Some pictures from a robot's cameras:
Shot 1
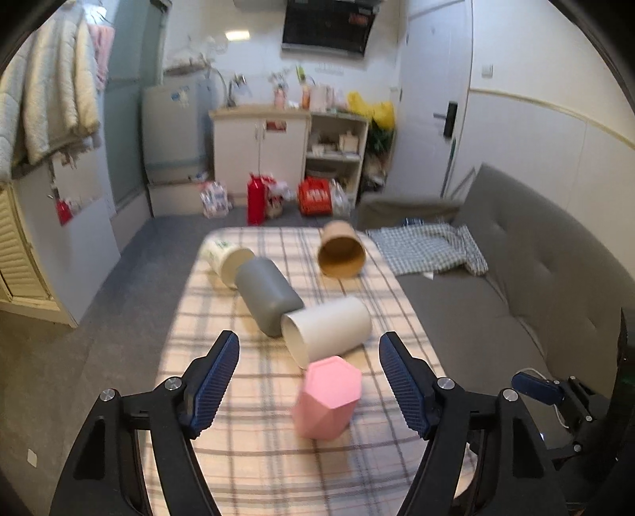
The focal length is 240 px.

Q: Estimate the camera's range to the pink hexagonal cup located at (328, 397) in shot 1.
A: 179 mm.
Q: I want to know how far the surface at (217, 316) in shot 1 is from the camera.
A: 350 mm.
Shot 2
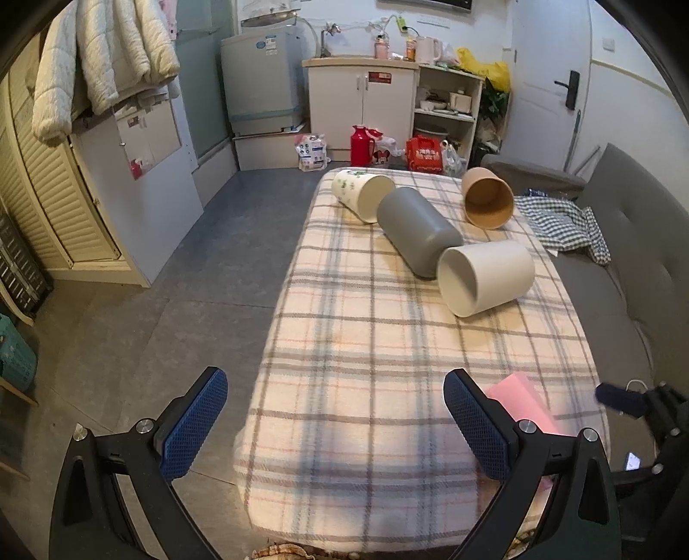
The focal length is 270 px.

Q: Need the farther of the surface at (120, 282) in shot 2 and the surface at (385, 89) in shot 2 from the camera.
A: The surface at (385, 89) in shot 2.
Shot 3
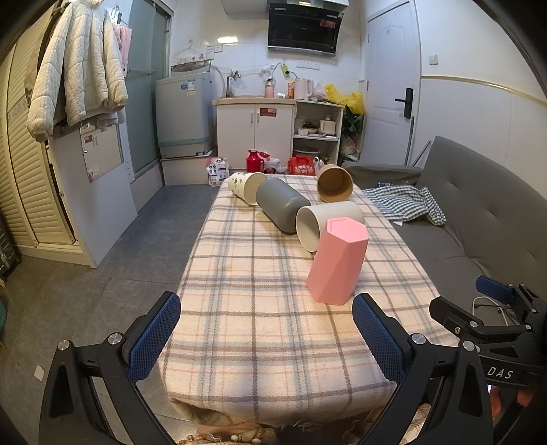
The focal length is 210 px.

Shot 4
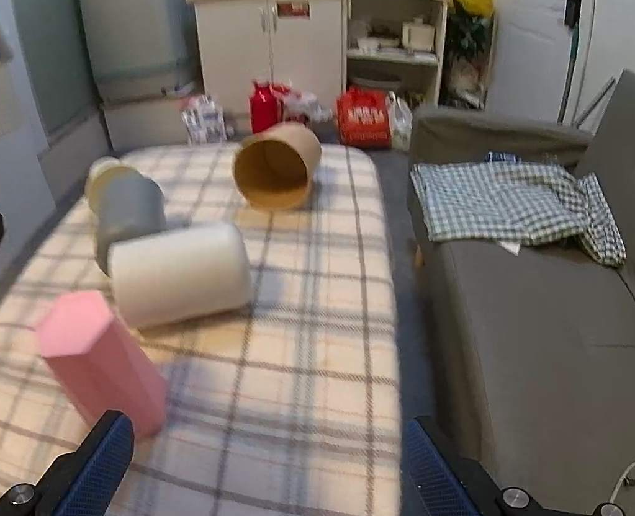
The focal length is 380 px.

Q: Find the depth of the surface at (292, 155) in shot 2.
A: 1669 mm.
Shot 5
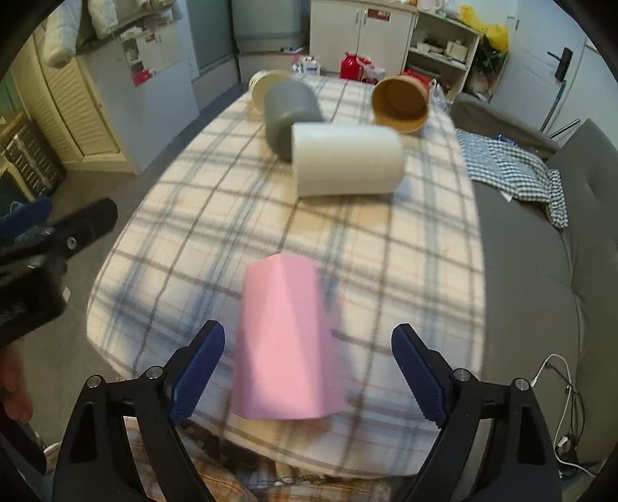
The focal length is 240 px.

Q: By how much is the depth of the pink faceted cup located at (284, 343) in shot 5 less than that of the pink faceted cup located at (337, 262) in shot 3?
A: 97 mm.
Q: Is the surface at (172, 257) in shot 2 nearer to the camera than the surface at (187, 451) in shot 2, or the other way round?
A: The surface at (187, 451) in shot 2.
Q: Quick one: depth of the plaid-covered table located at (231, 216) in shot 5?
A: 223 mm.
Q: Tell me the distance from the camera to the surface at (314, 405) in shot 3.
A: 144 mm.
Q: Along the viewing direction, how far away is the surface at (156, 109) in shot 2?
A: 785 mm.
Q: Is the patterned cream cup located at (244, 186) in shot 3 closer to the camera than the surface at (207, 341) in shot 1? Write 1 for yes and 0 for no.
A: 0
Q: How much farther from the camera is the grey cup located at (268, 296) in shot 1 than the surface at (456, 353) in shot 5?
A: 147 mm.
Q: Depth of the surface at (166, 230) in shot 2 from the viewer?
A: 1076 mm.
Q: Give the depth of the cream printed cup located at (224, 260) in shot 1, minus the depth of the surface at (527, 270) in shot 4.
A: -312 mm.
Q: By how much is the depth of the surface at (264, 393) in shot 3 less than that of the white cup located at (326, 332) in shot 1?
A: 117 mm.
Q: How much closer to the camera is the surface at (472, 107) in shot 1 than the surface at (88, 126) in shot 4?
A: 740 mm.
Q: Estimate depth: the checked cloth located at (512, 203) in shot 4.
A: 793 mm.
